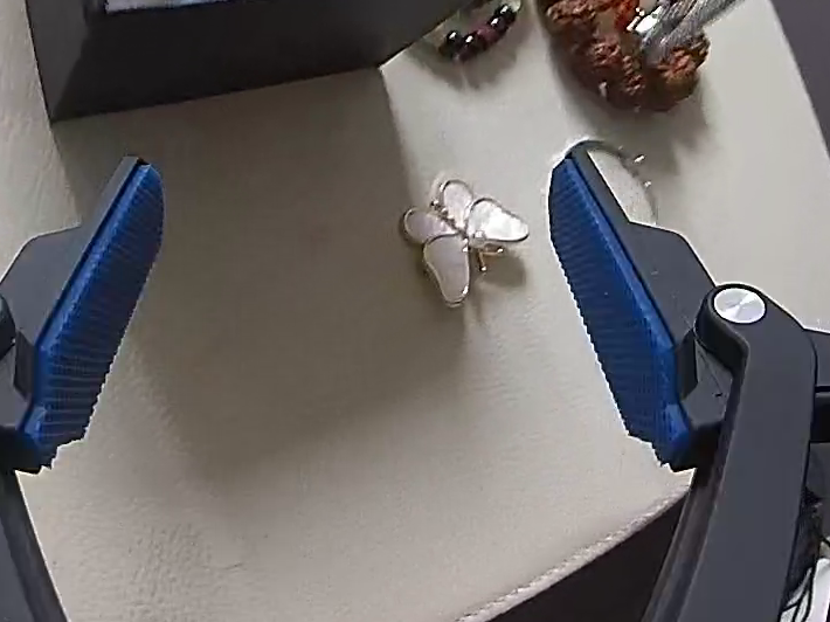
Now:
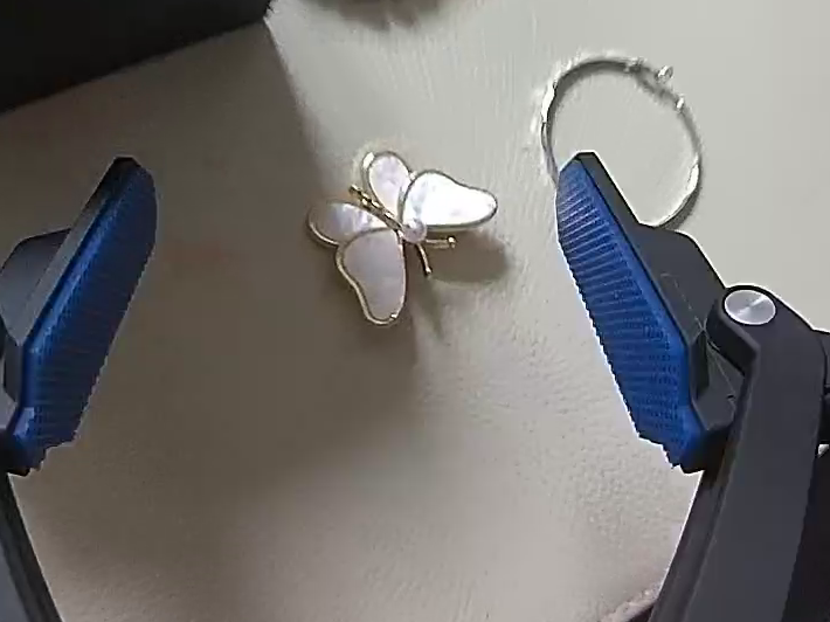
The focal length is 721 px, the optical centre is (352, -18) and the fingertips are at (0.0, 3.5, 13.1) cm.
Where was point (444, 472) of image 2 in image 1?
[475, 425]
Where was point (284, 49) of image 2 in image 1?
[391, 91]
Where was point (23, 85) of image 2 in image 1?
[208, 86]
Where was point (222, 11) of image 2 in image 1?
[361, 57]
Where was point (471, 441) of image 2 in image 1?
[495, 403]
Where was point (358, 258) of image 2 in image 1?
[437, 254]
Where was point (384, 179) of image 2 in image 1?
[454, 199]
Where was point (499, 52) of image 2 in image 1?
[535, 122]
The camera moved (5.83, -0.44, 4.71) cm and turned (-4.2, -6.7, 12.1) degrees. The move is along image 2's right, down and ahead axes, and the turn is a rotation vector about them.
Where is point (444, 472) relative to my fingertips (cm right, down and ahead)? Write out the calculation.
Same point in image 1: (475, 425)
Lens distortion: too large to triangulate
Depth by eye: about 12.5 cm
Right of the camera: about 1.9 cm
Down from the camera: about 10.3 cm
From the fingertips = (right, down, depth) - fingertips = (1.9, 10.3, 12.5) - (0.0, 3.5, 13.1) = (1.9, 6.8, -0.6) cm
Between the fingers? no
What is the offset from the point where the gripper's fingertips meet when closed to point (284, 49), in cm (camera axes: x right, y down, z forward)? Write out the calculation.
Same point in image 1: (391, 91)
Lens distortion: small
Corrected for the turn = (391, 91) rotated by (4.2, 6.7, -12.1) degrees = (492, 19)
Parallax in x = 492 - 284 = 208 px
Pixels from centre = 492 - 352 = 140 px
Depth = (focal length * move right - pixels from centre * move ahead) / parallax = (721 * 5.83 - 140 * 4.71) / 208 = (4203.43 - 659.4) / 208 = 3544.03 / 208 = 17.0 cm
Right of the camera = (x - centre x) * depth / focal length = (284 - 352) * 17.0 / 721 = -1.6 cm
Down from the camera = (y - centre y) * depth / focal length = (49 - (-18)) * 17.0 / 721 = 1.6 cm
From the fingertips = (right, down, depth) - fingertips = (-1.6, 1.6, 17.0) - (0.0, 3.5, 13.1) = (-1.6, -1.9, 3.9) cm
Between the fingers? no
